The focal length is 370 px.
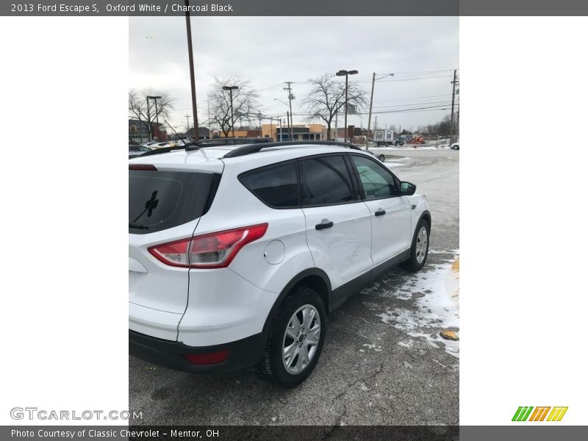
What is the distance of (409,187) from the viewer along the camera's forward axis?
4.23 meters

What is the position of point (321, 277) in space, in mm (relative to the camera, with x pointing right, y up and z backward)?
(205, -423, -2775)

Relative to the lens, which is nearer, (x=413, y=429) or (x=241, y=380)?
(x=413, y=429)

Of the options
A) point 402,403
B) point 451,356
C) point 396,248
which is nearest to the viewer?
point 402,403

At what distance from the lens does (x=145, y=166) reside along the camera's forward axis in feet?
8.11

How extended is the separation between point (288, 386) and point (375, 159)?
2470mm

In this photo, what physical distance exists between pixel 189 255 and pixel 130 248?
39 centimetres

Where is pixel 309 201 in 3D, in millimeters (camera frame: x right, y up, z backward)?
(114, 141, -2816)

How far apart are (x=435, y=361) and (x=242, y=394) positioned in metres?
1.49

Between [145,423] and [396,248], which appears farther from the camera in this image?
[396,248]

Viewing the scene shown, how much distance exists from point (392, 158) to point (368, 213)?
31691 mm

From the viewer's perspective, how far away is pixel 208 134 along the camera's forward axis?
5578cm

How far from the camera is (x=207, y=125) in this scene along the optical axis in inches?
1785

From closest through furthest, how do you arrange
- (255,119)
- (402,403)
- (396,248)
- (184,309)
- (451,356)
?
(184,309)
(402,403)
(451,356)
(396,248)
(255,119)

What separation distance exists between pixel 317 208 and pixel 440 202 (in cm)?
767

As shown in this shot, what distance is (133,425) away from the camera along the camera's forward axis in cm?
233

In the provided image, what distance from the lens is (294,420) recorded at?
2332 millimetres

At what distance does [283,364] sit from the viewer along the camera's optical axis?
2461 millimetres

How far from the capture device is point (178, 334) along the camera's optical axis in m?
2.07

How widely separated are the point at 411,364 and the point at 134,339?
200 centimetres

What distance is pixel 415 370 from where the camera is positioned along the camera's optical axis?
9.19 feet

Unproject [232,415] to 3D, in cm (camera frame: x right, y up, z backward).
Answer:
(-39, -125, -239)
